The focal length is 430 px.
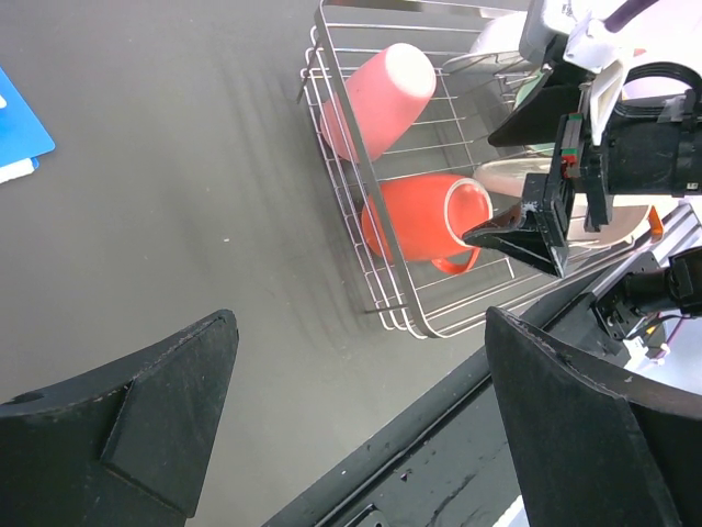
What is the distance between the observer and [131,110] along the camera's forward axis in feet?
1.222

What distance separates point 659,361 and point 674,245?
228 millimetres

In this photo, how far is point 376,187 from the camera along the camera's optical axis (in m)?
0.336

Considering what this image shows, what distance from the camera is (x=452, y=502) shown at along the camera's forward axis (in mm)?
426

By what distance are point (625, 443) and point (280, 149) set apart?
408mm

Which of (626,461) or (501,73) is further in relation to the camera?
(501,73)

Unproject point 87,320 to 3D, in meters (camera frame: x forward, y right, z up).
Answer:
(0.322, -0.205, -0.042)

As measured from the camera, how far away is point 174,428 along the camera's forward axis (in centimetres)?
10.1

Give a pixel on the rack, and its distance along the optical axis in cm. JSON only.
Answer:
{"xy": [386, 294], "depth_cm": 45.1}

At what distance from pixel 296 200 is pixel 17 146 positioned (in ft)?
0.742

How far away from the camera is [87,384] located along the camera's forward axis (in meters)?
0.083

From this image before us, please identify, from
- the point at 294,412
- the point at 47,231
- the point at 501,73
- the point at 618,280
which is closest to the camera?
the point at 47,231

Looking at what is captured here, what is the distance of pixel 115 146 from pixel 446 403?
40.8 cm

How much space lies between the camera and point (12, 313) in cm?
30.2

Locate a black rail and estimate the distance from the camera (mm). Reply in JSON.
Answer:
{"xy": [461, 438], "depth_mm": 451}

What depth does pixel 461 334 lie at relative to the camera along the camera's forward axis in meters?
0.485

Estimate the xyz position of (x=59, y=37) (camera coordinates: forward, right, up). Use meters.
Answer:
(0.359, -0.251, 0.191)

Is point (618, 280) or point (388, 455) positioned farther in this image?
point (618, 280)

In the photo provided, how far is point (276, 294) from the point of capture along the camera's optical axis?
15.60 inches
